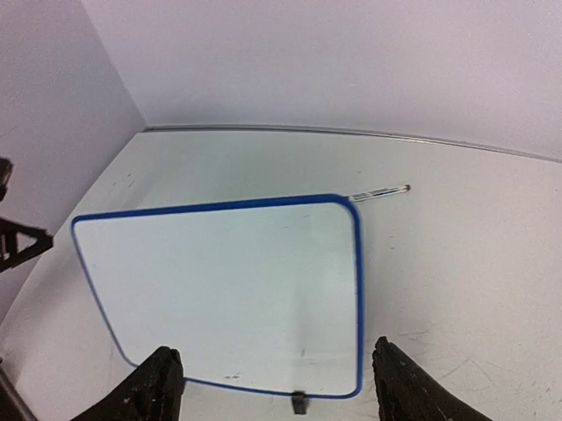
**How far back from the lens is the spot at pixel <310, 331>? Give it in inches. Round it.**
10

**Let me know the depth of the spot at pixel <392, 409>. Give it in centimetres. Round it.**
8

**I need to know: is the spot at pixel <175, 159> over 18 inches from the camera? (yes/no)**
Yes.

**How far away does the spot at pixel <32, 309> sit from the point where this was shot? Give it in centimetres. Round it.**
47

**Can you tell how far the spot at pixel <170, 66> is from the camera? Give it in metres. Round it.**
0.63

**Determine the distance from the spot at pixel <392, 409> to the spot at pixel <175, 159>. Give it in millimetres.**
654

